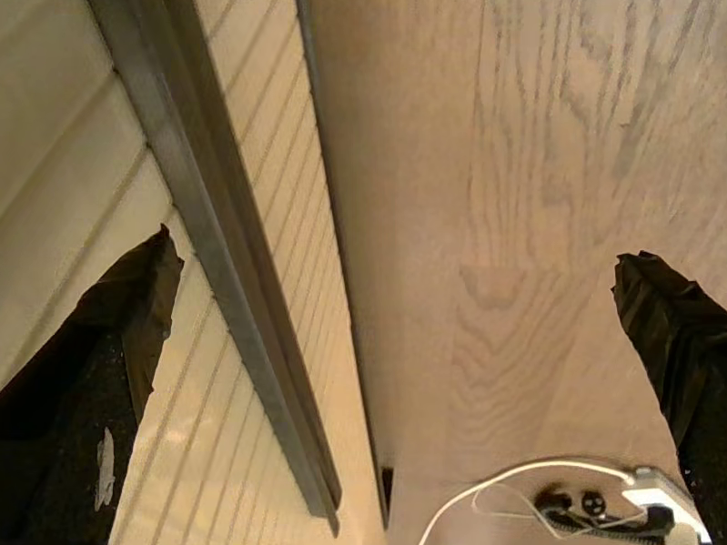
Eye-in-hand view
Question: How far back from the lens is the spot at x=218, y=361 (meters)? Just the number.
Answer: 0.217

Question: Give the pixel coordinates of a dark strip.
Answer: x=218, y=228

